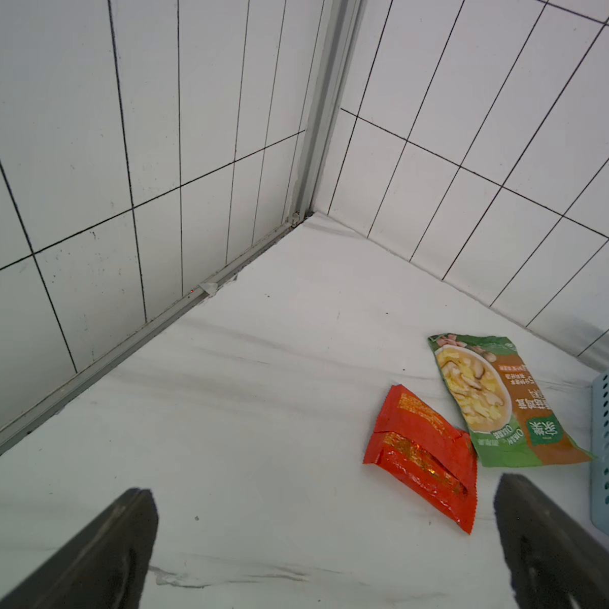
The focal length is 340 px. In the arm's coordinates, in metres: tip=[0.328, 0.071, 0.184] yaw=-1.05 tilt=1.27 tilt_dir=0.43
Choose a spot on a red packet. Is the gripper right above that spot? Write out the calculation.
Red packet: at (424, 458)
Where the gripper would land: (227, 594)
Error right in the picture ≈ 0.143 m
Error up in the picture ≈ 0.083 m
Picture right, in the arm's axes = (cos(yaw), sin(yaw)) = (cos(-1.05), sin(-1.05)) = (0.498, -0.867)
Picture up, in the arm's axes = (-sin(yaw), cos(yaw)) = (0.867, 0.498)
Move = error right · picture right + error up · picture up = 0.143 · (0.498, -0.867) + 0.083 · (0.867, 0.498) = (0.143, -0.083) m
Target = tip + move = (0.328, 0.071) + (0.143, -0.083) = (0.471, -0.012) m
Distance to move = √(0.143² + (-0.083)²) = 0.165 m
Lined up (within 0.02 m)? 0.165 ≥ 0.02, so no
